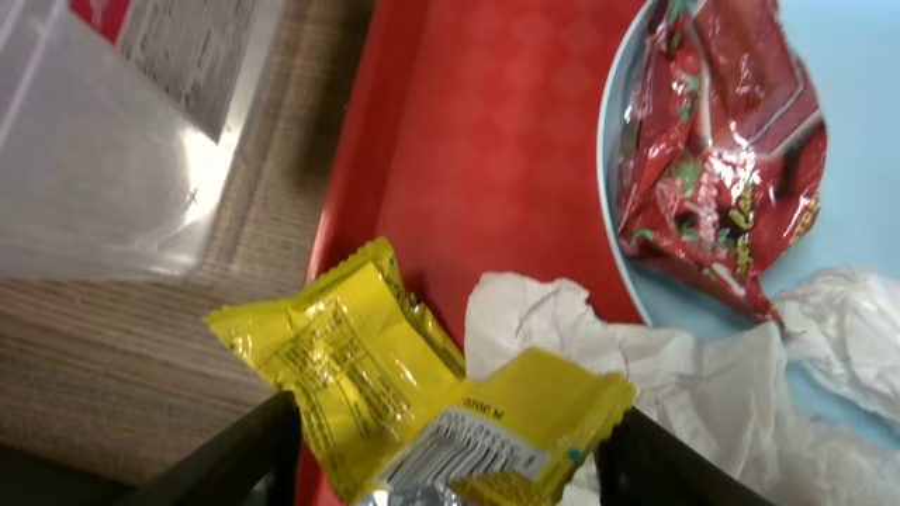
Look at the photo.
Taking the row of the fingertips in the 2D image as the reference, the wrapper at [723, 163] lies above it.
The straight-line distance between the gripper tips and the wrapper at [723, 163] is 12cm.
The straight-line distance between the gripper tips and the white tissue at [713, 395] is 7cm.
